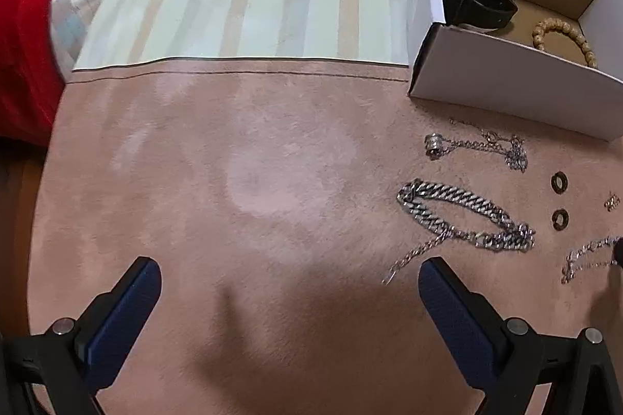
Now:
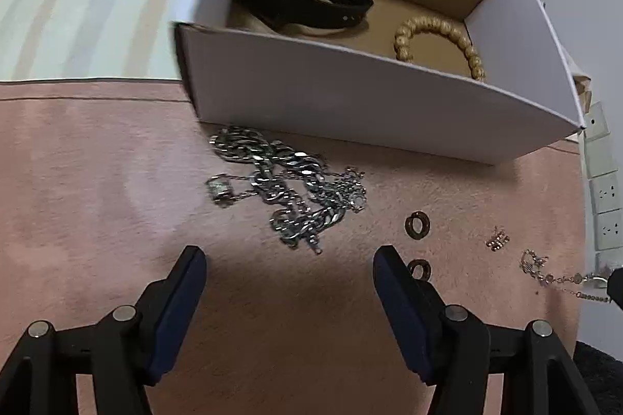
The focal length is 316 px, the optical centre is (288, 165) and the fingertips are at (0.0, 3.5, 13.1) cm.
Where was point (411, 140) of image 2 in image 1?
[555, 116]
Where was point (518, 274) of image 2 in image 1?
out of view
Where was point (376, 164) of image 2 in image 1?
[529, 134]
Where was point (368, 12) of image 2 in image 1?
[513, 15]
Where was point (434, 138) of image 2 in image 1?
[570, 115]
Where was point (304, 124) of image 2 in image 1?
[485, 101]
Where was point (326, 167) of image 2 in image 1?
[500, 134]
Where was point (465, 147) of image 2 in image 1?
[589, 123]
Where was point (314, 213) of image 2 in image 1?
[494, 168]
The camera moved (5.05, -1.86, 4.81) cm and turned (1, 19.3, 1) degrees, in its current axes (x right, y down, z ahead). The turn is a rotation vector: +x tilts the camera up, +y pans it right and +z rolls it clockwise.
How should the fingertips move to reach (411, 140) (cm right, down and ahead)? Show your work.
Match in image 1: (555, 116)
Lens distortion: too large to triangulate
Depth by eye ≈ 14.3 cm
Right of the camera ≈ 5.9 cm
Down from the camera ≈ -1.2 cm
Offset = (right, down, depth) - fingertips = (5.9, -1.2, 14.3) - (0.0, 3.5, 13.1) = (5.9, -4.7, 1.2) cm
Between the fingers? no
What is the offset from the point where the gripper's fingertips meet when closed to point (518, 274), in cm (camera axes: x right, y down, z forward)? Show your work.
Match in image 1: out of view, so can't triangulate
Depth by eye ≈ 15.3 cm
Right of the camera ≈ 14.7 cm
Down from the camera ≈ 6.9 cm
Offset = (right, down, depth) - fingertips = (14.7, 6.9, 15.3) - (0.0, 3.5, 13.1) = (14.7, 3.4, 2.2) cm
Between the fingers? no
